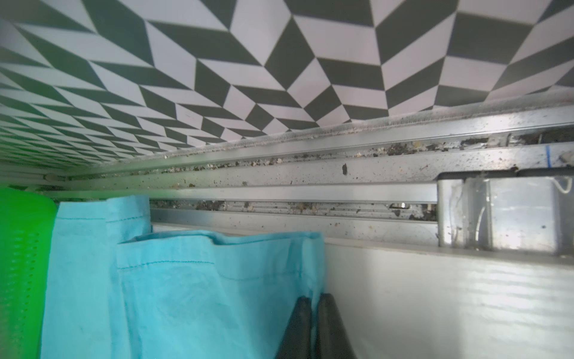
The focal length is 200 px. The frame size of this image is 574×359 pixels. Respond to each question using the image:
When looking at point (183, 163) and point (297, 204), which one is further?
point (183, 163)

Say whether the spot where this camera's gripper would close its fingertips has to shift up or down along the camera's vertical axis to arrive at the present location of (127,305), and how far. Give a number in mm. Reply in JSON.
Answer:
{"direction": "down", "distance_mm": 29}

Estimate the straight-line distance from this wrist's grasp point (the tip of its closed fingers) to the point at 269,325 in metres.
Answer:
0.03

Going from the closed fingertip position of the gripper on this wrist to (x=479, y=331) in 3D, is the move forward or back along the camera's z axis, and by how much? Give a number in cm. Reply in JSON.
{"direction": "back", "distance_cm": 2.0}

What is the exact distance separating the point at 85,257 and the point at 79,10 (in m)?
0.19

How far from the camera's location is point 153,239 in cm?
13.6

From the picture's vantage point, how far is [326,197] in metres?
0.15

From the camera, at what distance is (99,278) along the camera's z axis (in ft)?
0.55

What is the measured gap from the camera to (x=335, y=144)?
0.497 feet

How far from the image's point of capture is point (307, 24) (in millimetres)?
74

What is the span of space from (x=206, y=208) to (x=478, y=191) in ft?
0.67

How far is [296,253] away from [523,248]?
0.10 metres

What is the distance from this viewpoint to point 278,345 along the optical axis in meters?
0.06

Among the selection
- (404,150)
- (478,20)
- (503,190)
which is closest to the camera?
(478,20)

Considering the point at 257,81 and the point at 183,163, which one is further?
the point at 183,163

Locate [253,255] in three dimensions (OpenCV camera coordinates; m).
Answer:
(-0.022, 0.033, 0.103)

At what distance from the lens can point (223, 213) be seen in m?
0.18

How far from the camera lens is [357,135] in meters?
0.14

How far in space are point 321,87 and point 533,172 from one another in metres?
0.11

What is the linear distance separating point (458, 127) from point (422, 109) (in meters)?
0.02

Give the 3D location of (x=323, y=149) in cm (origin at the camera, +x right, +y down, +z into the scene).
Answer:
(2.1, -2.6, 15.6)

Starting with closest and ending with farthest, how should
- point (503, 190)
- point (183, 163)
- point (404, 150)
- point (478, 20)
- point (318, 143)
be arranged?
point (478, 20) → point (503, 190) → point (404, 150) → point (318, 143) → point (183, 163)

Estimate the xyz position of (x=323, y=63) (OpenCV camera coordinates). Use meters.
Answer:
(0.013, -0.052, 0.092)

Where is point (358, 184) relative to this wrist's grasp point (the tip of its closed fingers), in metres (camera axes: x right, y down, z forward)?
(0.037, -0.052, 0.044)

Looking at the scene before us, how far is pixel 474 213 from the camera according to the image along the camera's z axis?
0.312 feet

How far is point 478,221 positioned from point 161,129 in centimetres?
23.2
